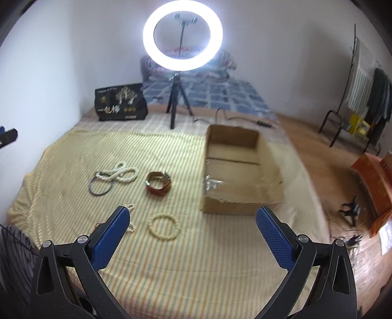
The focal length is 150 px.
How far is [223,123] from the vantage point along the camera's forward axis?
58.5 centimetres

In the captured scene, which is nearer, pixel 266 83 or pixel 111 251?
pixel 111 251

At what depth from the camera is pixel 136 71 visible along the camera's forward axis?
0.999m

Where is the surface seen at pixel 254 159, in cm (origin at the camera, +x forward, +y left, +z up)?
(41.6, -17.8, 0.9)

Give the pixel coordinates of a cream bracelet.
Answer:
(163, 225)

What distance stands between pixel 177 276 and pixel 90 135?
1.759 ft

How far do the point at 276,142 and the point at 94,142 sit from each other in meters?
0.671

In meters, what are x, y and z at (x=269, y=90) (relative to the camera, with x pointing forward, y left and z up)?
(1.489, -0.921, 0.870)

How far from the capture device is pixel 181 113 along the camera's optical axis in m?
0.624

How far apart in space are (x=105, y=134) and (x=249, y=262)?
1.879ft

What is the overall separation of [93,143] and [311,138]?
1.867 metres

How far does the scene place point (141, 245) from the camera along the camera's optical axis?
0.238m

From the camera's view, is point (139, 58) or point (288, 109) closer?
point (139, 58)

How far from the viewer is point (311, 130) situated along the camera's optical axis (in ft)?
4.684

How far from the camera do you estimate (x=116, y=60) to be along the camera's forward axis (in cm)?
71.3

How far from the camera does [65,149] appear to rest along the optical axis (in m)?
0.410

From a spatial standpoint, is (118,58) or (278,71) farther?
(278,71)

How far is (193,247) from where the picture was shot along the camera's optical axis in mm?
245
